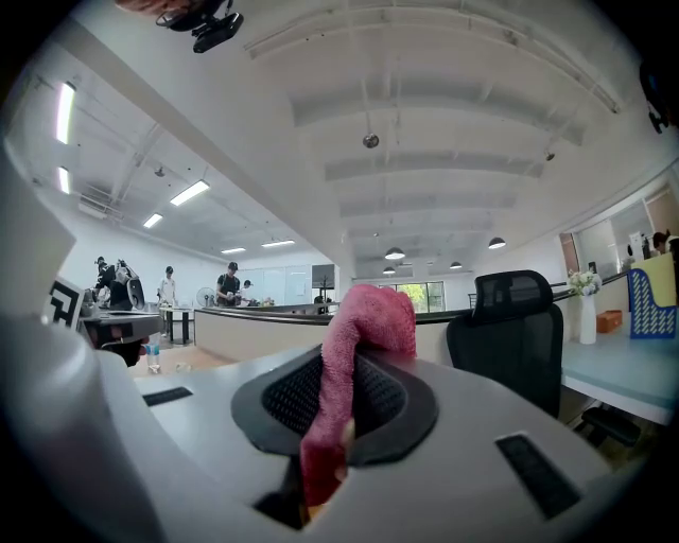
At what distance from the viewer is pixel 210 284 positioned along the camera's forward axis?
16.449 feet

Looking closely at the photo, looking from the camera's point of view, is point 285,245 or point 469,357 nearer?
point 469,357

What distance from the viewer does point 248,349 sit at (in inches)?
26.97

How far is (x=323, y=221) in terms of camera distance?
128.91 inches

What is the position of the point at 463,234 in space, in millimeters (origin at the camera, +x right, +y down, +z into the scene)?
(4274, -1104, 4829)

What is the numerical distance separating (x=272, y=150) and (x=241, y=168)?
0.598m

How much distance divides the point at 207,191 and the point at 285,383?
4.639 meters

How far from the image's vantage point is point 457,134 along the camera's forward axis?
1899mm

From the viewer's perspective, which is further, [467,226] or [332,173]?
[467,226]

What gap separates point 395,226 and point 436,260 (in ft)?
8.199

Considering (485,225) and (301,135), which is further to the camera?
(485,225)

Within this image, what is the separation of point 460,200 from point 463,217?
0.773 metres

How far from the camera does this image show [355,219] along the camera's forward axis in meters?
4.574

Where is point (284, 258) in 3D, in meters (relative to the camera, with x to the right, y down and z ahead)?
(-2.058, -0.291, 5.644)

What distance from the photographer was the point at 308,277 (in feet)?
17.556

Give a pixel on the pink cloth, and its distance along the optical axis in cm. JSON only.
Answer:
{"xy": [349, 361], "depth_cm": 8.7}

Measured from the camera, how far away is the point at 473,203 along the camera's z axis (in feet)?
11.651

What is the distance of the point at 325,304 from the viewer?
333.3cm
